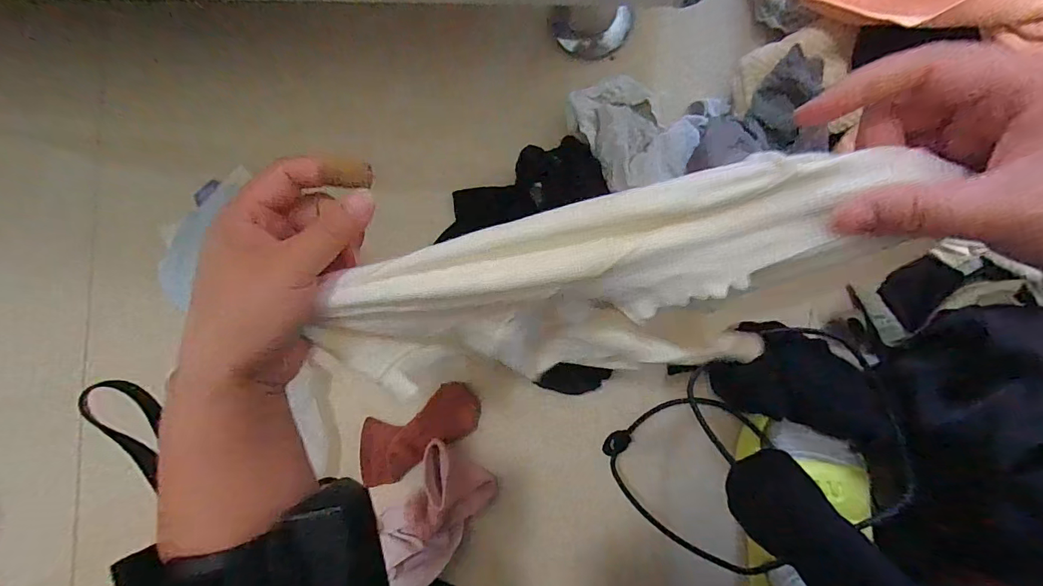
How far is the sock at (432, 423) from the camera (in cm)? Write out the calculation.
Edges: (359, 459), (481, 406)
Physical span ≈ 14.2 cm
Apparent span = √((481 - 359)² + (459 - 406)²) = 133 px
Focal length ≈ 440 px
Depth = focal length × physical span / apparent span = 440 × 14.2 / 133 = 47.0 cm
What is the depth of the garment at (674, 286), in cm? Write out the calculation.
Edges: (311, 337), (962, 170)
Physical span ≈ 37.7 cm
Apparent span = √((962 - 311)² + (337 - 170)²) = 672 px
Depth = focal length × physical span / apparent span = 440 × 37.7 / 672 = 24.7 cm
